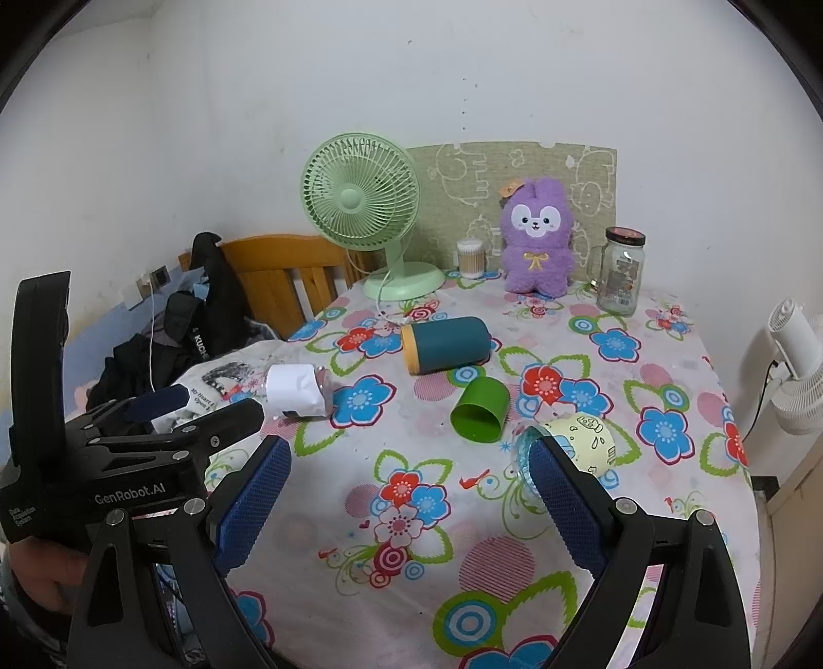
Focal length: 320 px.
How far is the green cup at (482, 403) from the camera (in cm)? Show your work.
Physical size: about 6.8 cm
Opposite edges: (471, 440), (490, 377)
Size in the image = sqrt((490 - 471)^2 + (440 - 377)^2) = 66 px
Depth = focal length * physical size / size in the image = 320 * 6.8 / 66 = 33.0 cm
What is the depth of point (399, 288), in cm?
61.1
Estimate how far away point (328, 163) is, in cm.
45.2
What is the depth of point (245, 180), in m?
0.780
